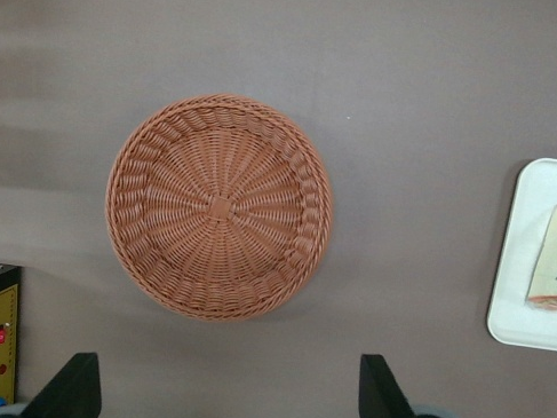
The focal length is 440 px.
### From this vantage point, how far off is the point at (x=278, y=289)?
~58.8 cm

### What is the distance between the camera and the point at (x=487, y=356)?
~64.6 cm

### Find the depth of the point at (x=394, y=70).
~60.2 cm

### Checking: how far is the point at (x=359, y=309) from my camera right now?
~63.9 cm

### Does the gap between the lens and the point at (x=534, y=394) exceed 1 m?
No

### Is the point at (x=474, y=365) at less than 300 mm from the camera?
No

